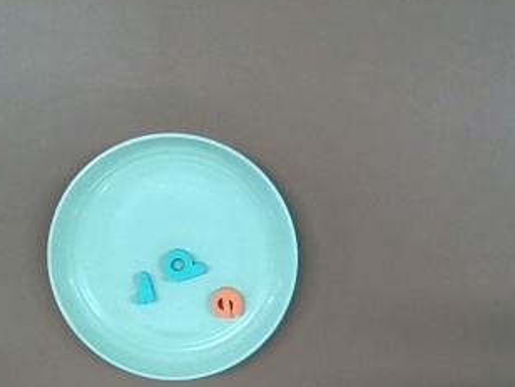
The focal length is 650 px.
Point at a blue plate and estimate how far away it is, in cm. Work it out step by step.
Location: (161, 195)
Edges: (47, 257), (296, 257)
Size in pixels = 296 - 47 = 249 px
True size ≈ 19.7 cm
Distance = focal length · true size / size in pixels = 650 · 19.7 / 249 = 51.4 cm
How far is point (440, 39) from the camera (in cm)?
51.2
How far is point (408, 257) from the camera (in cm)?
53.9
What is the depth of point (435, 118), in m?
0.522
